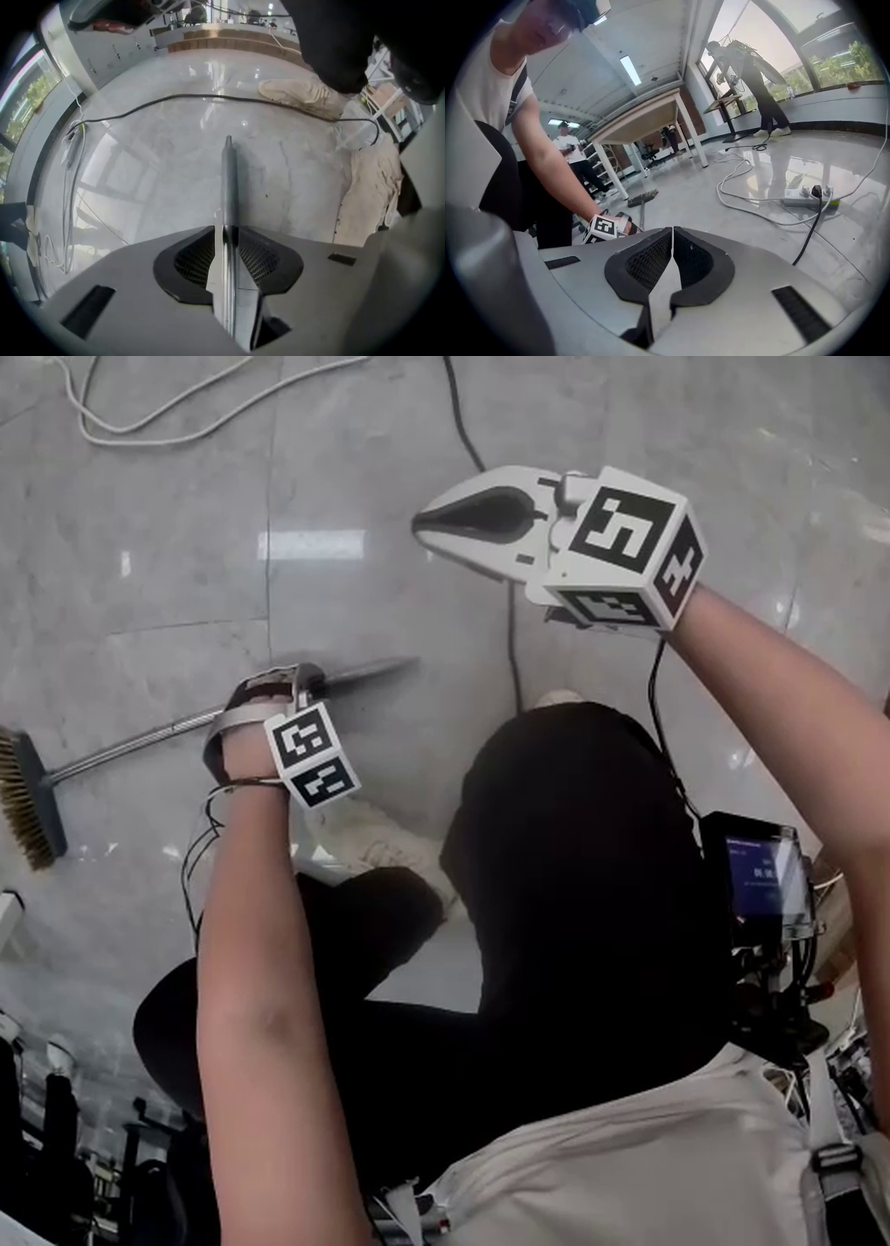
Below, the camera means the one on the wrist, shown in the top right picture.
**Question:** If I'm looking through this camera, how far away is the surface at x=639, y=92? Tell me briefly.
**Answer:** 118.7 inches.

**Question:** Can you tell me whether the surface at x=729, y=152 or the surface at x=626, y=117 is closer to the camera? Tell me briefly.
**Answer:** the surface at x=626, y=117

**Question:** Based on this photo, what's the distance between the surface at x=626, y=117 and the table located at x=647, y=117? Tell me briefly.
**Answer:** I get 10.0 inches.

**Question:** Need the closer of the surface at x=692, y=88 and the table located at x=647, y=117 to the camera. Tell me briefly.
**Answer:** The table located at x=647, y=117 is the nearer one.

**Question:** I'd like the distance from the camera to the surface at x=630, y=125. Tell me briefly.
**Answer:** It's about 36.0 inches away.

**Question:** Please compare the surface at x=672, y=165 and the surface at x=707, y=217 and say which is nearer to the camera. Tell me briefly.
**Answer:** the surface at x=707, y=217

